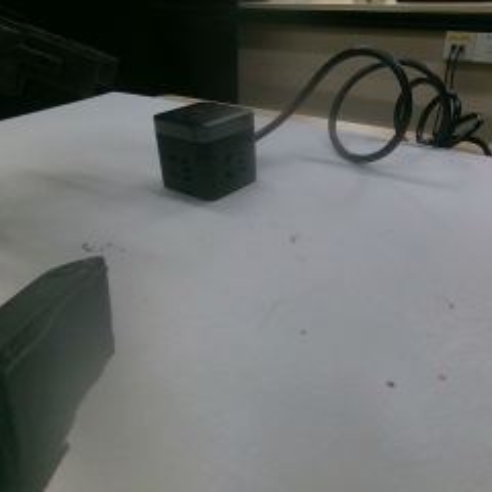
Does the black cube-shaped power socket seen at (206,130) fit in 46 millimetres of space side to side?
No

